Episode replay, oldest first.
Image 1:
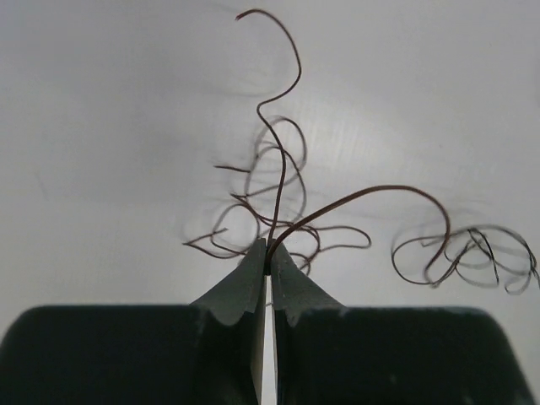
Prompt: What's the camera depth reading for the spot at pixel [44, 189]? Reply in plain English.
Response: Depth: 25.3cm.

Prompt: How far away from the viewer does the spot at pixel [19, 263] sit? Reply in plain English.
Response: 27.5cm from the camera.

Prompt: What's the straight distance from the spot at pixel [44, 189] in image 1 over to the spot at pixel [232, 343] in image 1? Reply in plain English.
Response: It's about 26.5cm.

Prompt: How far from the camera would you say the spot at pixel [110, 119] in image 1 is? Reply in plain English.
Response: The depth is 24.0cm.

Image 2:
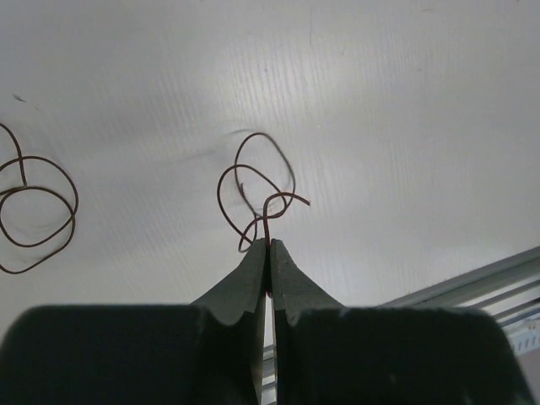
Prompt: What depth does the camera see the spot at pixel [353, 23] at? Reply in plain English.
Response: Roughly 24.1cm from the viewpoint.

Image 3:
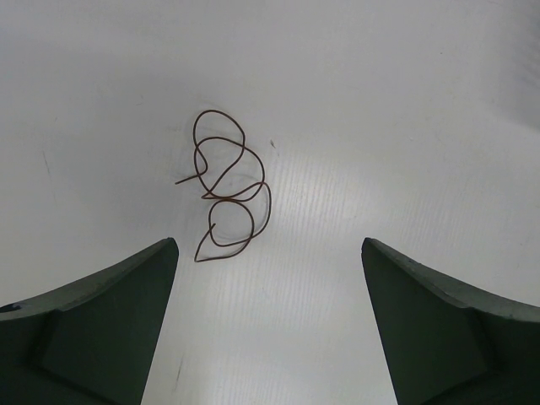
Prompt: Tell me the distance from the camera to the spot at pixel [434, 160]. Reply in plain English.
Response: 31.6cm.

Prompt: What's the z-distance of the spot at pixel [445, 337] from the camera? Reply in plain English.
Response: I'd estimate 7.7cm.

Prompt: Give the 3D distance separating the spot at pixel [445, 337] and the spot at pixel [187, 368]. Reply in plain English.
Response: Best guess: 29.2cm.

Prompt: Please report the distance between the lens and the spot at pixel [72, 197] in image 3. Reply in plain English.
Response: It's 27.7cm away.

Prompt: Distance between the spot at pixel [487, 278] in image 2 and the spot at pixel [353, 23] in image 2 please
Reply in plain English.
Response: I'd say 32.4cm.

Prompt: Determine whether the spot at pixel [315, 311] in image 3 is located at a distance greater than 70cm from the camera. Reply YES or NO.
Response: NO

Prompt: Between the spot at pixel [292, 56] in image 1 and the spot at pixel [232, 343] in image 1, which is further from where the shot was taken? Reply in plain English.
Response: The spot at pixel [292, 56] in image 1 is the more distant one.

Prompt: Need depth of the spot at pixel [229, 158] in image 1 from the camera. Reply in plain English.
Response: About 25.9cm from the camera.

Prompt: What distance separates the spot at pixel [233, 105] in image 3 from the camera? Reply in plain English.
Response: Looks like 28.2cm.

